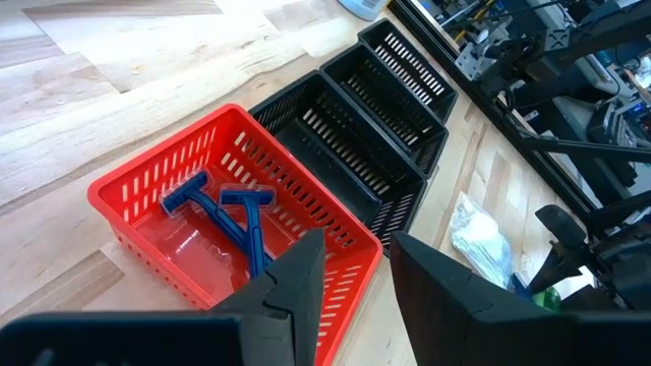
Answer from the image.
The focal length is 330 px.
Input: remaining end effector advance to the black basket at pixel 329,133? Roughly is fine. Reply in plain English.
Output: The gripper's remaining advance to be level with the black basket at pixel 329,133 is 24 cm.
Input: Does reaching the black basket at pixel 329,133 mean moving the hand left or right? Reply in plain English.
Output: To bring the tool in line with the black basket at pixel 329,133, nudge it left.
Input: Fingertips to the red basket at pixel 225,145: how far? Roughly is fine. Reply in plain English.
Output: The red basket at pixel 225,145 lies roughly 17 cm from the fingertips.
